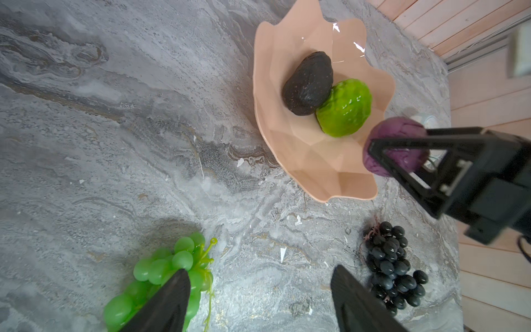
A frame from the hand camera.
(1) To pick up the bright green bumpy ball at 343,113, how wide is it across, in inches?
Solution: roughly 2.3 inches
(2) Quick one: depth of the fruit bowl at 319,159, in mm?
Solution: 284 millimeters, roughly.
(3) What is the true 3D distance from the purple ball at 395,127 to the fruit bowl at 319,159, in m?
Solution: About 0.110 meters.
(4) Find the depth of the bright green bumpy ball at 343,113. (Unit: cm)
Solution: 25.2 centimeters, roughly.
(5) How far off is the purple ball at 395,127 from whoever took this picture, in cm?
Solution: The depth is 18.7 centimeters.
